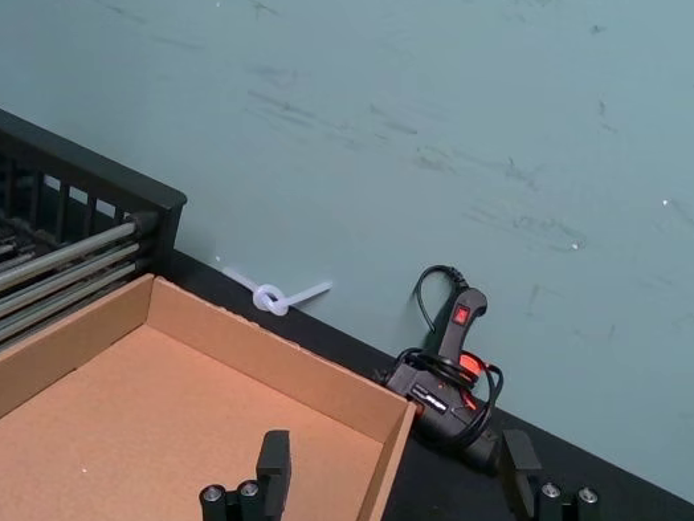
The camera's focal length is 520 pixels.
Is it the point at column 93, row 351 or the point at column 354, row 92 that's farther from the camera? Answer in JSON.
=> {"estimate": "point at column 354, row 92"}
What distance separates the point at column 114, row 119 from the camera? Use millimetres. Answer in JSON.
=> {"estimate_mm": 470}
The point at column 93, row 351 to the point at column 374, row 84, how far? Use millimetres. Answer in JSON.
=> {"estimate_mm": 258}
The point at column 74, row 184 is how far from the camera? Use millimetres. Answer in JSON.
=> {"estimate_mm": 369}
From where this photo was taken, how far away is the point at column 152, row 320? Use millimetres. Answer in JSON.
=> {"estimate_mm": 375}
